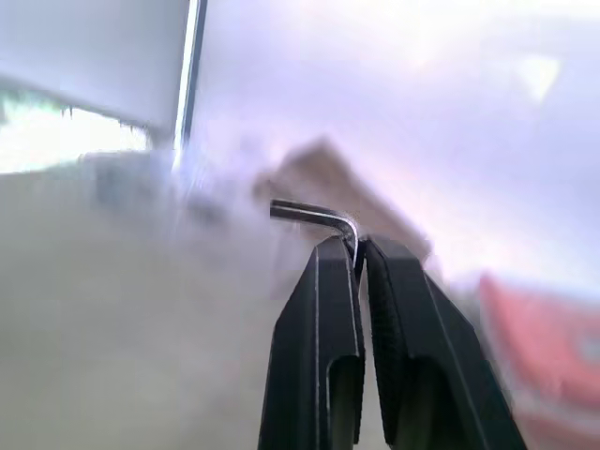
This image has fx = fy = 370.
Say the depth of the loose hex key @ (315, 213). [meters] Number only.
0.109
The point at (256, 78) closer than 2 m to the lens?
yes
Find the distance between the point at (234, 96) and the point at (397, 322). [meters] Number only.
0.845
